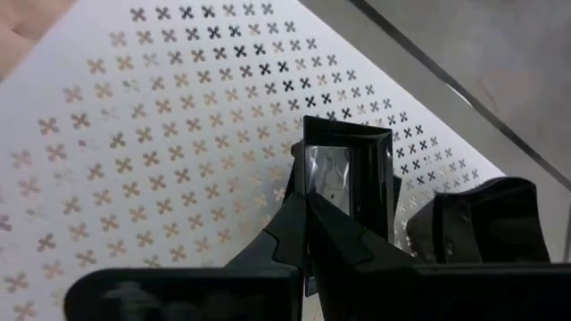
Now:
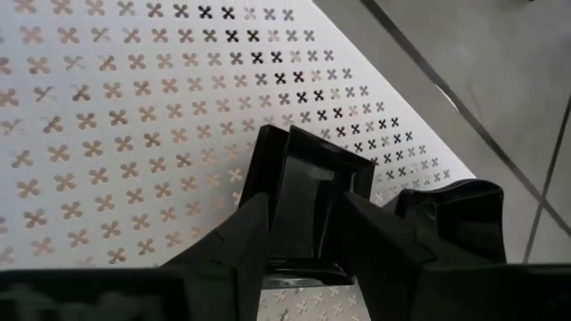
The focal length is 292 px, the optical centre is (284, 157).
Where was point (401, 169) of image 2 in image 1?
[430, 174]
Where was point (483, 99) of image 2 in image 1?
[496, 92]
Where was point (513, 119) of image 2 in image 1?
[531, 108]
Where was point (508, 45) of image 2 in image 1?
[516, 35]
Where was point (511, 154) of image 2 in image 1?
[534, 145]
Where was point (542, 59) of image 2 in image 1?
[553, 45]
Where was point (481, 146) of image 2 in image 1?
[501, 140]
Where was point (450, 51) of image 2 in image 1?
[456, 48]
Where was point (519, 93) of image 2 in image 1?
[534, 82]
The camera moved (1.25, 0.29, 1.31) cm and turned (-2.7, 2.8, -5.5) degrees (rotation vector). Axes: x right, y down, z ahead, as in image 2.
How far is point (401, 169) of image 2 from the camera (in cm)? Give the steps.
Match in image 1: (430, 174)
Lens distortion: small
With the camera's turn undone = (430, 174) rotated by (2.7, -2.8, 5.5) degrees = (411, 173)
Shift in x = 411 - 401 = 10 px
Pixels from centre = 411 - 284 = 127 px
Depth = (focal length * move right - pixels from centre * move ahead) / shift = (292 * 1.25 - 127 * 1.31) / 10 = (365 - 166.37) / 10 = 198.63 / 10 = 19.9 cm
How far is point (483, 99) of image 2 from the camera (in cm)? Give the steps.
Match in image 1: (496, 92)
Lens distortion: small
With the camera's turn undone = (496, 92) rotated by (2.7, -2.8, 5.5) degrees = (483, 99)
Shift in x = 483 - 483 = 0 px, too small to triangulate
Depth ~ 189.3 cm
